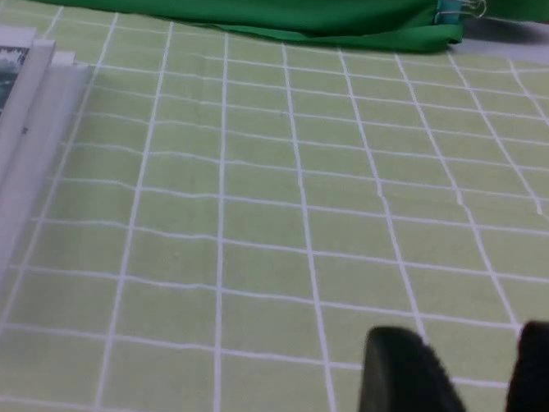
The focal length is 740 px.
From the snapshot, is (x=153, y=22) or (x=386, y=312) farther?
(x=153, y=22)

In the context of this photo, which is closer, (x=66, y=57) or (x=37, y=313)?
(x=37, y=313)

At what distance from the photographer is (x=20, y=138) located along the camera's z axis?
0.424 meters

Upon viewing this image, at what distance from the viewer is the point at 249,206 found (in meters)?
0.408

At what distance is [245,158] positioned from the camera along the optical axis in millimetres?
451

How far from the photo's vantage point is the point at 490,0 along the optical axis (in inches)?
26.19

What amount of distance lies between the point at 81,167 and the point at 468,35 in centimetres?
41.6

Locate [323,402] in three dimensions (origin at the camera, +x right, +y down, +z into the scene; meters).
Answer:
(0.019, 0.078, 0.302)

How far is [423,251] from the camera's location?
398 millimetres

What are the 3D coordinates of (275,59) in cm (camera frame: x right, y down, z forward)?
(0.1, -11.6, 58.9)

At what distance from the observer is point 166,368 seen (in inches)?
11.86

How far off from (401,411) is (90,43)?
53.1cm

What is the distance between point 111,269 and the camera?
347 mm

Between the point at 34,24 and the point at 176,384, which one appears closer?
the point at 176,384

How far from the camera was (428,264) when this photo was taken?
0.389 metres

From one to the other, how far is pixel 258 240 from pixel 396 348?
0.286 meters

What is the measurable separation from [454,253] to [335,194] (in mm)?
73

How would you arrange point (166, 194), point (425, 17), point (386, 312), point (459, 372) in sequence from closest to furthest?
1. point (459, 372)
2. point (386, 312)
3. point (166, 194)
4. point (425, 17)

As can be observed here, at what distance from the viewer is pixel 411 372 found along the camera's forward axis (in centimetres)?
9.2

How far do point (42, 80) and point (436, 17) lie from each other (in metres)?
0.342

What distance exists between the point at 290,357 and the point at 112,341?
0.246 ft

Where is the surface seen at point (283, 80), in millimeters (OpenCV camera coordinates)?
(7, -94, 557)

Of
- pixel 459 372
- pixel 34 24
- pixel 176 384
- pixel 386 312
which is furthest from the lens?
pixel 34 24
